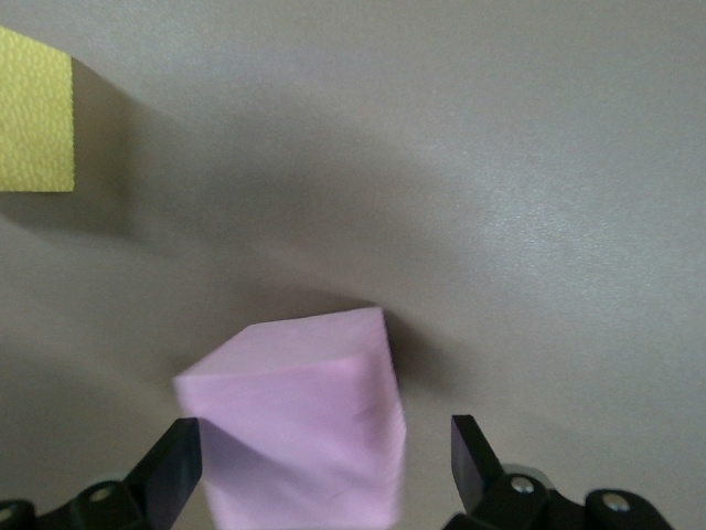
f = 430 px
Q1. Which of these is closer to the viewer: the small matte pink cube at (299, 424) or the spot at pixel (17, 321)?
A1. small matte pink cube at (299, 424)

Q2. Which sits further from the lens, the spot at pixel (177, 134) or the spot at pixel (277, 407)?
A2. spot at pixel (177, 134)

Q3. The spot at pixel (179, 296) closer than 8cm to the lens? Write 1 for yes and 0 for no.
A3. 0

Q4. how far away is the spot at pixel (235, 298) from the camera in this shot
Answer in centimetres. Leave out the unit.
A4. 19.5

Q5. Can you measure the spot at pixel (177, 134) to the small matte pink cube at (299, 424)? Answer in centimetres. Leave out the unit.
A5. 13.4

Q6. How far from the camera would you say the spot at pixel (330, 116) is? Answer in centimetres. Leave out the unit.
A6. 17.7

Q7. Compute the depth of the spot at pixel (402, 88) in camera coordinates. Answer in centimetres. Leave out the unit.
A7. 17.3

